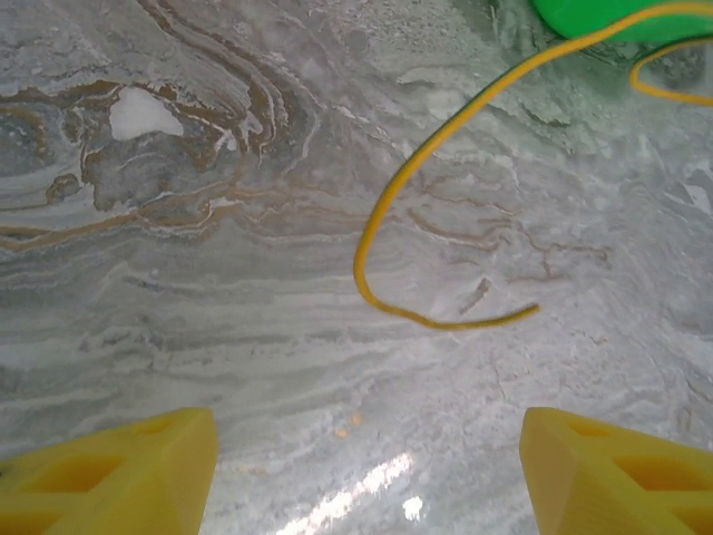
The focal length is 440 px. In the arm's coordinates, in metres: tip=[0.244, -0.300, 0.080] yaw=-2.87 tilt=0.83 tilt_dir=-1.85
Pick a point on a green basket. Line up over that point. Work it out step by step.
Green basket: pixel (573, 19)
Where the gripper would land: (275, 410)
Offset right in the picture ≈ 0.151 m
Offset up in the picture ≈ 0.201 m
Picture right, in the arm's axes = (cos(yaw), sin(yaw)) = (cos(-2.87), sin(-2.87)) = (-0.963, -0.268)
Picture up, in the arm's axes = (-sin(yaw), cos(yaw)) = (0.268, -0.963)
Move = offset right × picture right + offset up × picture up = 0.151 × (-0.963, -0.268) + 0.201 × (0.268, -0.963) = (-0.092, -0.234) m
New position = tip + move = (0.244, -0.300) + (-0.092, -0.234) = (0.152, -0.534) m
Length of the move = √((-0.092)² + (-0.234)²) = 0.251 m
Lined up before moving (within 0.02 m)? 0.251 ≥ 0.02, so no
